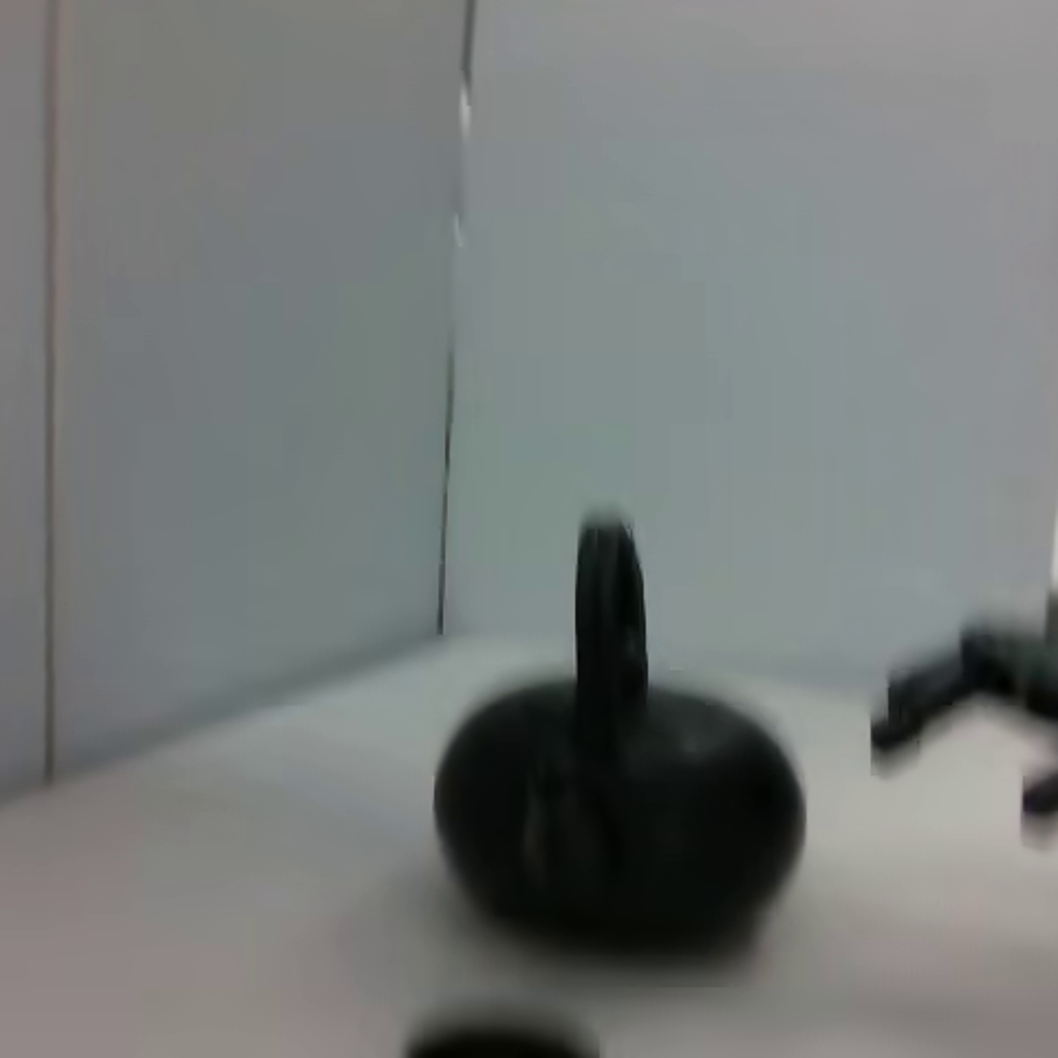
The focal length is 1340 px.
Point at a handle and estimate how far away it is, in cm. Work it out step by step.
Location: (611, 629)
Edges: (611, 519), (611, 754)
Span in pixels = 754 − 519 = 235 px
Actual span ≈ 8.3 cm
Distance = focal length × actual span ÷ span in pixels = 1340 × 8.3 ÷ 235 = 47.3 cm
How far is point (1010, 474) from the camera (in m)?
0.815
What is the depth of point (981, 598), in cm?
83.0
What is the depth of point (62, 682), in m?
0.645
